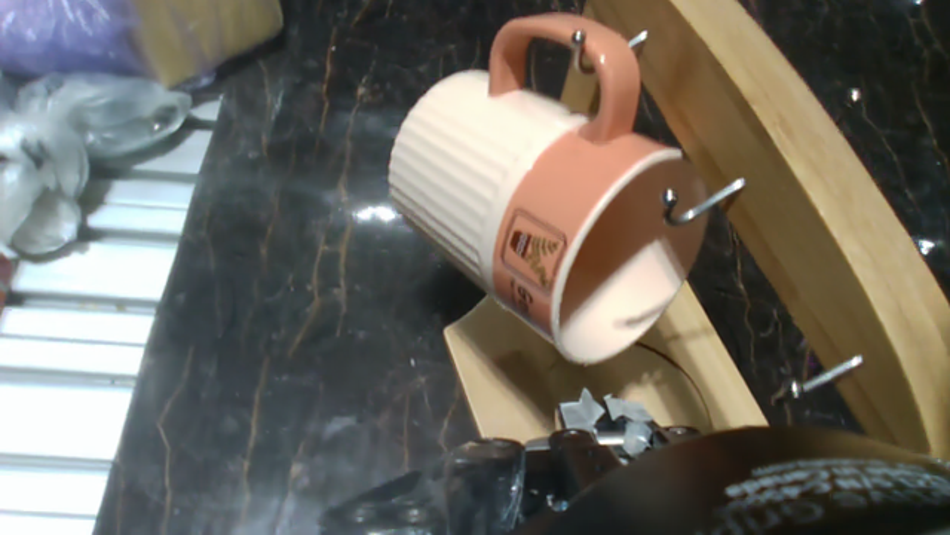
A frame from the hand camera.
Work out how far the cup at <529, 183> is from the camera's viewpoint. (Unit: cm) about 22.9 centimeters
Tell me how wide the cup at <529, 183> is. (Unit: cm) about 8.8 centimeters
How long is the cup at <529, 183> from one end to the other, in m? about 0.126 meters
